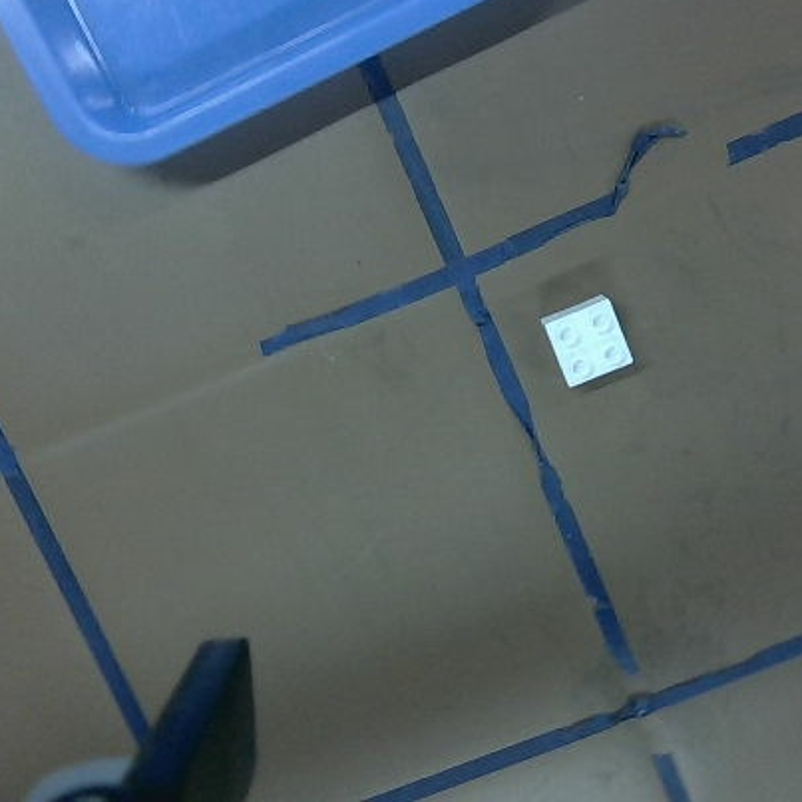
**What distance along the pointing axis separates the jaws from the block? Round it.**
11 inches.

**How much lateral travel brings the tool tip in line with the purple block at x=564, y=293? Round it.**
I can't spot any purple block.

